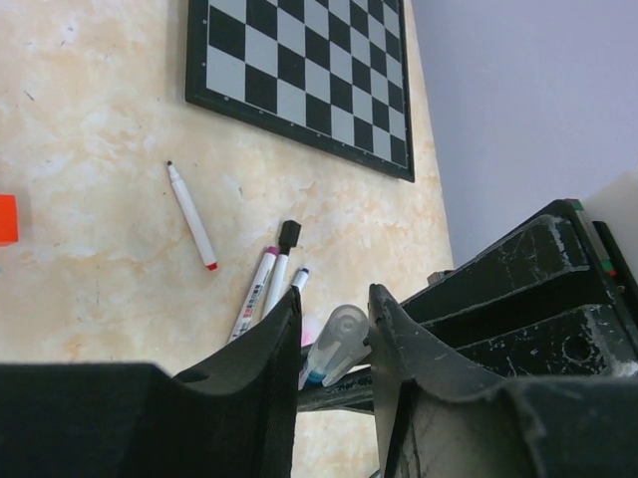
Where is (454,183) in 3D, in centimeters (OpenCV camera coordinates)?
(22.0, -9.0, 69.2)

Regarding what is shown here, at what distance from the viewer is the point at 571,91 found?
569 millimetres

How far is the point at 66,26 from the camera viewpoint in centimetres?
28.3

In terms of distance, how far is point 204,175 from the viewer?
0.346 meters

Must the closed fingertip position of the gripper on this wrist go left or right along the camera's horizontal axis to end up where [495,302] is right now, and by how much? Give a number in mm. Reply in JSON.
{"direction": "right", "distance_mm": 55}

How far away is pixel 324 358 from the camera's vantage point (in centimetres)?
15.4

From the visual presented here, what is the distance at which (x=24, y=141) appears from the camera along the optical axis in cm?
25.8

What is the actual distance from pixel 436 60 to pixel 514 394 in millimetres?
750

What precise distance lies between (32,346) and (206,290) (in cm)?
11.7

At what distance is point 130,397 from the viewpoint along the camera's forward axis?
0.033 meters

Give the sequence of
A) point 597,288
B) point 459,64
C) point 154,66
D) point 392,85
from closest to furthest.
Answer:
point 597,288, point 154,66, point 392,85, point 459,64

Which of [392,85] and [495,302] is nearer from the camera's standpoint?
[495,302]

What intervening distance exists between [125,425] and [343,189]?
1.467 feet

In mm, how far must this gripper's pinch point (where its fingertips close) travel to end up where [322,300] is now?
280

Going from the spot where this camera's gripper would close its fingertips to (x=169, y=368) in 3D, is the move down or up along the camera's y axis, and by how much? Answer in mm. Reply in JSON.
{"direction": "down", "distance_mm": 72}

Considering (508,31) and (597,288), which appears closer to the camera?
(597,288)

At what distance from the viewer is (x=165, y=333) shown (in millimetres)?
307

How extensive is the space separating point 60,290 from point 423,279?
0.428 metres

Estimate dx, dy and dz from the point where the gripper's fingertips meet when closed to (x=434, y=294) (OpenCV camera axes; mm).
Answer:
(37, 2, 14)

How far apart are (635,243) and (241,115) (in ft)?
0.967

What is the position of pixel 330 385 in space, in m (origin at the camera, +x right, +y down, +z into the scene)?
(0.005, 0.056, 0.165)

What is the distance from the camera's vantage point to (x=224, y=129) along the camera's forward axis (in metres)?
0.364

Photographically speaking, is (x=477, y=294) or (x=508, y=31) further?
(x=508, y=31)

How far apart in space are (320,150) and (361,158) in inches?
1.91

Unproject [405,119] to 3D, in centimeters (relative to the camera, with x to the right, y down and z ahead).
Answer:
(11.1, -15.3, 54.9)

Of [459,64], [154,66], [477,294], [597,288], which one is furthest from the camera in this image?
[459,64]

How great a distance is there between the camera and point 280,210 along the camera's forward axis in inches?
15.79
